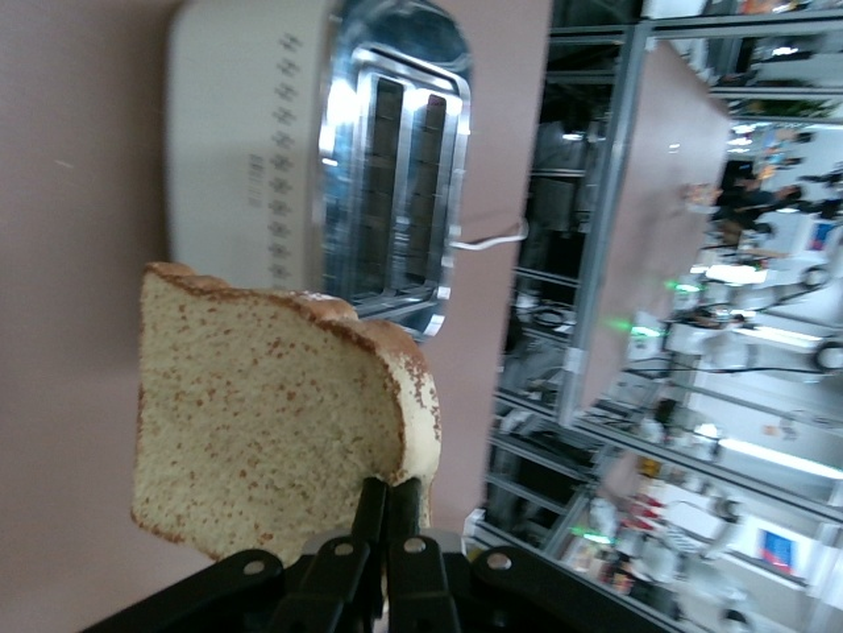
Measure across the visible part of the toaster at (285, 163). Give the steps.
True size ~ 22.1 cm
Edge pixels: (166, 159), (463, 171)
Size in pixels = sqrt((463 - 166)**2 + (171 - 159)**2) = 297 px
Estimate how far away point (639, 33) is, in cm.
129.9
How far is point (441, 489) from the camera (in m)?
0.938
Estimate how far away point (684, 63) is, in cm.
167.3
